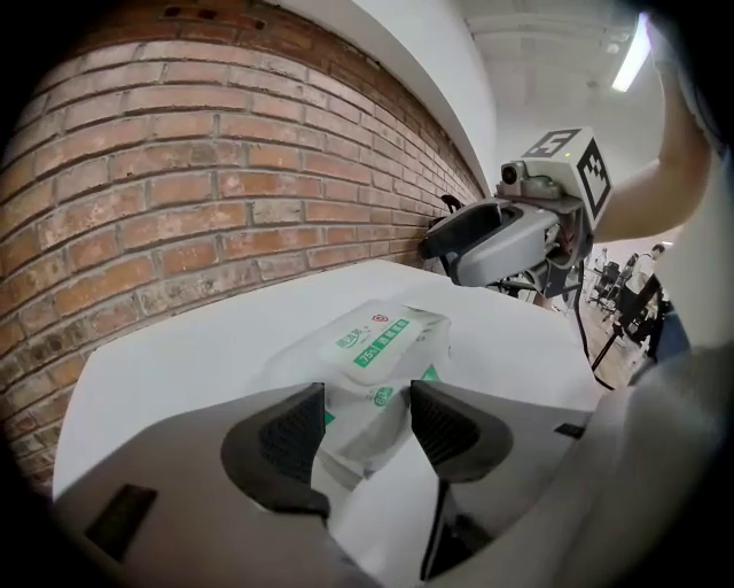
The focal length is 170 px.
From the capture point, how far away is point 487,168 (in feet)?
4.029

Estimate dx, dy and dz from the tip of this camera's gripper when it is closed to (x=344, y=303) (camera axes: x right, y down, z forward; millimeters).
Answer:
(-53, -35, 209)

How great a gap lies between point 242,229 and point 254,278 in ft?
0.349

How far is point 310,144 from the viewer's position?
317mm

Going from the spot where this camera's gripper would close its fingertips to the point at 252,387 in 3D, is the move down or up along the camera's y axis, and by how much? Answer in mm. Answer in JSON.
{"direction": "down", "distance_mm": 42}

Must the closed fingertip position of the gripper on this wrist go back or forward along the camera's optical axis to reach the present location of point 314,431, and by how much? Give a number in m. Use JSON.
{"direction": "back", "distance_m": 0.036}

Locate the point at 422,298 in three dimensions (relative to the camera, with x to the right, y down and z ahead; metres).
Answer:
(0.115, 0.009, 0.360)

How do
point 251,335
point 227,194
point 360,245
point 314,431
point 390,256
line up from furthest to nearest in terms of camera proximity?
point 390,256
point 360,245
point 227,194
point 251,335
point 314,431

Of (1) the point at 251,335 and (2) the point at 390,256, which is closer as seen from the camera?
(1) the point at 251,335

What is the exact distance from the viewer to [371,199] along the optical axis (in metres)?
0.524

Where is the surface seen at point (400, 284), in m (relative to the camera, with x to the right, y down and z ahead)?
(0.081, -0.024, 0.427)

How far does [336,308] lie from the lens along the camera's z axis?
0.303 meters

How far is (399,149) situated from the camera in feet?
1.783

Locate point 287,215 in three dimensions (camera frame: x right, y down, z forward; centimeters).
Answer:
(-18.2, -17.6, 34.7)

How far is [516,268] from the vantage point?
0.270 ft

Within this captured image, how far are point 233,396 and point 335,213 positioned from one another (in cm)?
45.1

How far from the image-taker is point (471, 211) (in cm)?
15.0

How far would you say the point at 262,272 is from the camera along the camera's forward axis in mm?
344

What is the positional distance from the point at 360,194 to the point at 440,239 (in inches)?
16.95

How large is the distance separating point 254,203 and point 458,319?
447 millimetres

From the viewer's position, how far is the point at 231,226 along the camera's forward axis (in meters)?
0.266

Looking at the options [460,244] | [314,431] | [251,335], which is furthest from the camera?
[251,335]

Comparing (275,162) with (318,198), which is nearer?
(275,162)

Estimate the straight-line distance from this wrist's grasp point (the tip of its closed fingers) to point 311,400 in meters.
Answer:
0.050

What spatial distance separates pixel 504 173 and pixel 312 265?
428mm

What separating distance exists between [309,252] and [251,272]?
0.492ft

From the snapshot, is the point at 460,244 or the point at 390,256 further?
the point at 390,256
